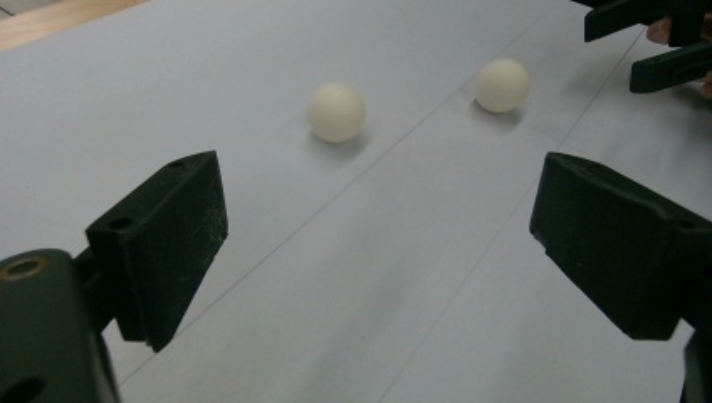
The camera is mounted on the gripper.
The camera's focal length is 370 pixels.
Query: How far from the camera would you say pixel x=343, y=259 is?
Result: 20.5 cm
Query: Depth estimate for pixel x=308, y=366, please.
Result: 17.0 cm
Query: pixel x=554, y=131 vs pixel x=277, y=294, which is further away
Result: pixel x=554, y=131
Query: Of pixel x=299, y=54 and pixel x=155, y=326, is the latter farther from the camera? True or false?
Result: false
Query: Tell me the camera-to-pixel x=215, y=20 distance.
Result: 35.1 cm
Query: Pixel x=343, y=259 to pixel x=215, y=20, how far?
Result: 28.4 cm
